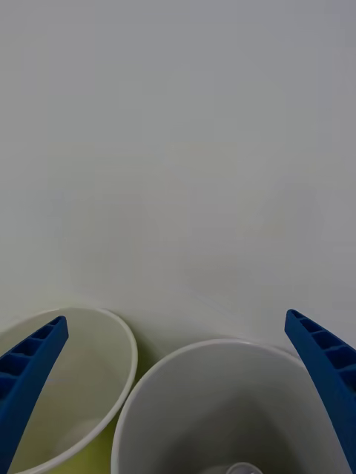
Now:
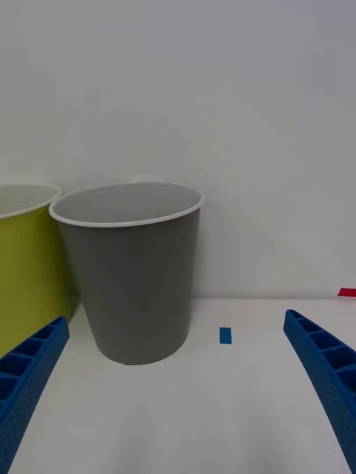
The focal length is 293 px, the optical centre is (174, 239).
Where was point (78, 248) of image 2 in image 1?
out of view
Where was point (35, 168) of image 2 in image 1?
[107, 295]
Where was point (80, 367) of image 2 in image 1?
out of view
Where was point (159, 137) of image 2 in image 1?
[289, 298]
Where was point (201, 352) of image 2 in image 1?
out of view
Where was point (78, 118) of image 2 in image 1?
[164, 253]
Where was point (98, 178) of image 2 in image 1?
[187, 323]
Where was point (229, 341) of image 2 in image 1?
out of view
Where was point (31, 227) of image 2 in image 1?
[89, 453]
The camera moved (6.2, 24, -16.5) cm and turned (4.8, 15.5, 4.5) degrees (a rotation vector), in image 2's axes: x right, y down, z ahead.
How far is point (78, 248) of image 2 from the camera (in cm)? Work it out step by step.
Match in image 1: out of view, so can't triangulate
Depth by eye ≈ 34.1 cm
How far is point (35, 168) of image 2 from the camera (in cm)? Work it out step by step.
Match in image 1: (107, 295)
Lens distortion: small
Corrected for the turn = (107, 295) rotated by (-4.8, -15.5, -4.5) degrees = (20, 338)
Disparity in y = 338 − 168 = 170 px
Pixels from centre = 338 − 239 = 99 px
Depth = (focal length × move down − pixels from centre × move ahead) / disparity = (293 × 24 − 99 × (-16.5)) / 170 = (7032 − (-1633.5)) / 170 = 8665.5 / 170 = 51.0 cm
